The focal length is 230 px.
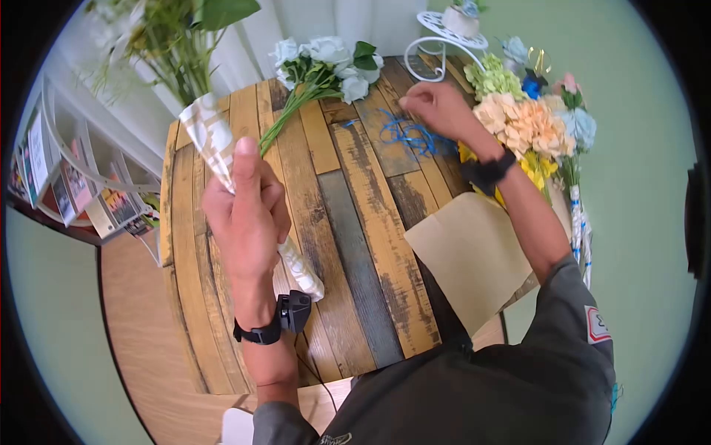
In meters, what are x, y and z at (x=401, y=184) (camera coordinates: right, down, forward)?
(0.093, -0.078, 0.475)

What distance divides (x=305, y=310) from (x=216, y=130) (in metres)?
0.218

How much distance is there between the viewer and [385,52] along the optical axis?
61.4 centimetres

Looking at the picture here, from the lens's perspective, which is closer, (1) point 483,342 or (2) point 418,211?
(2) point 418,211

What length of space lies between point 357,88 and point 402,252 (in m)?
0.400

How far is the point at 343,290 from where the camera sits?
1.351 ft

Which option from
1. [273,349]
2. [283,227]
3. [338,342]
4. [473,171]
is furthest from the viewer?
[338,342]

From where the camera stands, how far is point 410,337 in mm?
389

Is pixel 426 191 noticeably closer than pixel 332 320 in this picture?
No

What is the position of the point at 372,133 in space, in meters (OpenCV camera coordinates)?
(0.034, -0.207, 0.514)

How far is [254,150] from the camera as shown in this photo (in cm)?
15.2

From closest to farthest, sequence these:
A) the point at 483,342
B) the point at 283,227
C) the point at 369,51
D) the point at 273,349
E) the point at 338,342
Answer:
the point at 283,227, the point at 273,349, the point at 338,342, the point at 369,51, the point at 483,342

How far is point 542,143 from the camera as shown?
33.4 centimetres

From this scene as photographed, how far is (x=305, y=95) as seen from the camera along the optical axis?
48.0cm

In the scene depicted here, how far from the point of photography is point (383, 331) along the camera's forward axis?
39.1 centimetres

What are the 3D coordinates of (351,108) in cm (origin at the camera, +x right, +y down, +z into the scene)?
(-1.5, -29.1, 53.8)

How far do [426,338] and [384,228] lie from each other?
0.777ft

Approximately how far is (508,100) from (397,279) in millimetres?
439

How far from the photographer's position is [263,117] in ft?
1.736

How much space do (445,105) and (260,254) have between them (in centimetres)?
30.3

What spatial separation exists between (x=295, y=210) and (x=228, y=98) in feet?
1.573

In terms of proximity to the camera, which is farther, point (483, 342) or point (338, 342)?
point (483, 342)

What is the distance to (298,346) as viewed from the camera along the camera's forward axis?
1.221 ft
